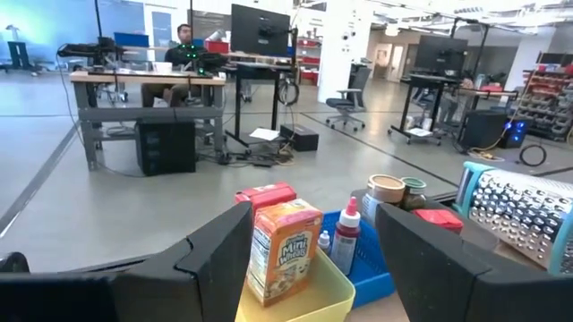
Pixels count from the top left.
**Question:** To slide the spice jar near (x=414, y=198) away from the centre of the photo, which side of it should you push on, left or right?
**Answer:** left

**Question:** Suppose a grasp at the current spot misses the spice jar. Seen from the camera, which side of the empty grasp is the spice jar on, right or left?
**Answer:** right

